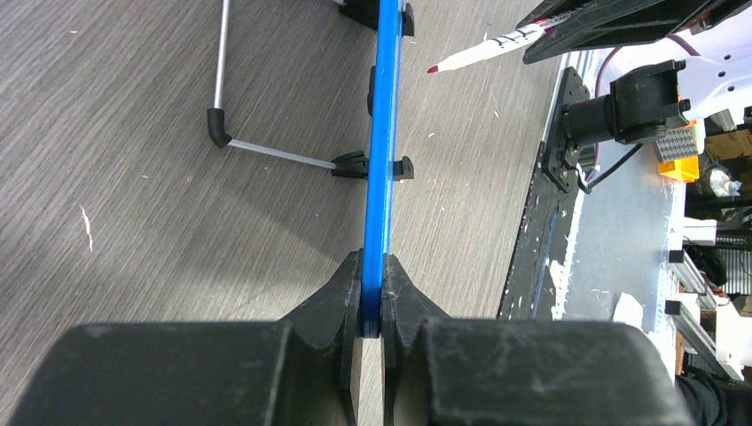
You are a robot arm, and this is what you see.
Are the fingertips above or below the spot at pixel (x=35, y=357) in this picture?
above
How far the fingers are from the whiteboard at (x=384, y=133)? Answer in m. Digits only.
0.054
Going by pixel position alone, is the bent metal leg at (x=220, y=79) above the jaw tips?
yes
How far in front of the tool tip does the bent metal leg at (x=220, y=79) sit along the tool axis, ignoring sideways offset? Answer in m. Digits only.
0.160
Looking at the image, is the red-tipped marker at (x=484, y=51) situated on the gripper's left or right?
right
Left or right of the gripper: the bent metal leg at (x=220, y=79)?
left
